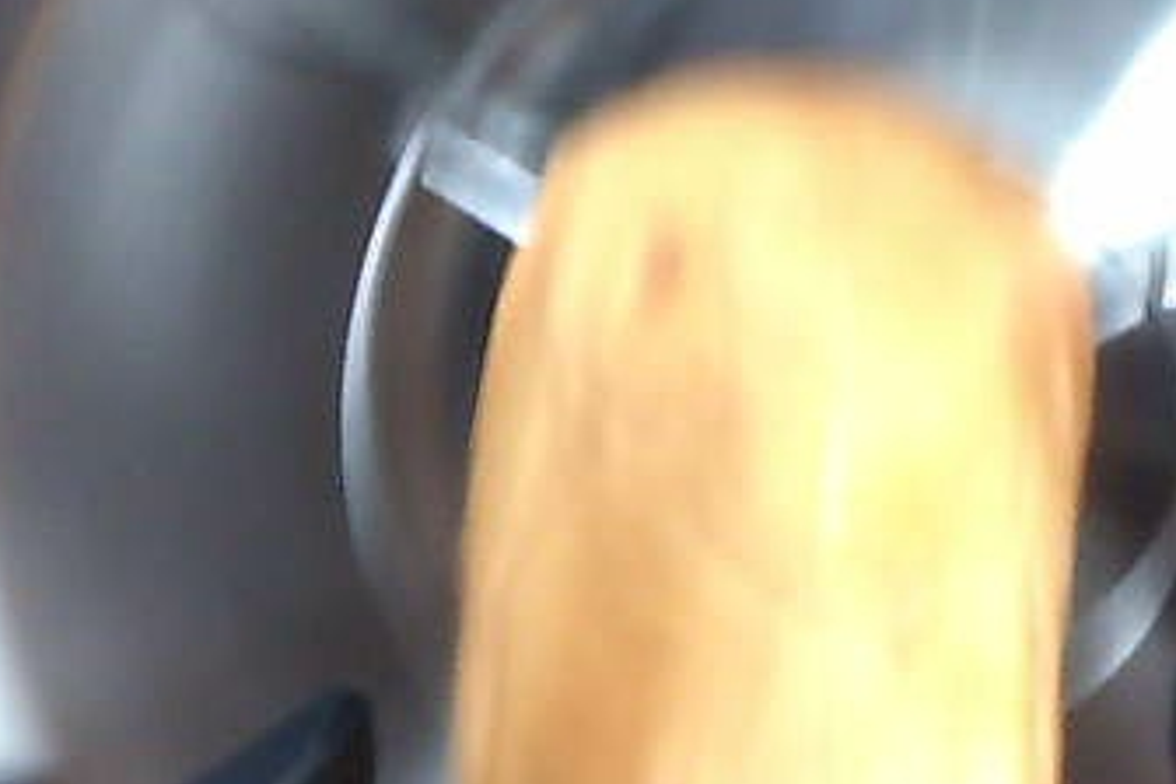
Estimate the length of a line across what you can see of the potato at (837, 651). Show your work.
Real span: about 4.3 cm
Edge pixels: (460, 620), (1063, 670)
Span in pixels = sqrt((1063 - 460)^2 + (670 - 620)^2) = 605 px
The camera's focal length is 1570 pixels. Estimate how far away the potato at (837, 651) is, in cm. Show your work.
Depth = focal length * real span / span in pixels = 1570 * 4.3 / 605 = 11.2 cm
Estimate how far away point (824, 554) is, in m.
0.10
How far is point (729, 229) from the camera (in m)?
0.10
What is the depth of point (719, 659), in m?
0.11
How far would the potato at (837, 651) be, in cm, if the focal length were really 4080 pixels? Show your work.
Depth = focal length * real span / span in pixels = 4080 * 4.3 / 605 = 29.0 cm
